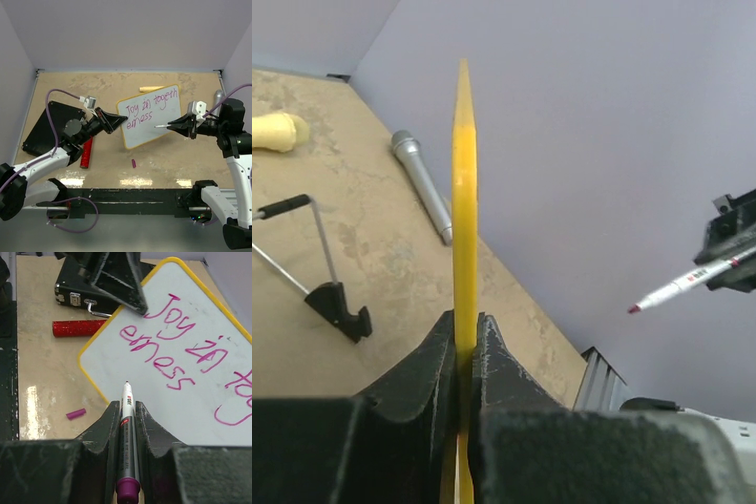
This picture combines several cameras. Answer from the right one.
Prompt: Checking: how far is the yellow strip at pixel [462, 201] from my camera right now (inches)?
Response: 3.7

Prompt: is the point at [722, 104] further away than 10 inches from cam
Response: yes

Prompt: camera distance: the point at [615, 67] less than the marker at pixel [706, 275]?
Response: no

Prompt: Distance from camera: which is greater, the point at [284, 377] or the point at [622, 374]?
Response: point at [622, 374]

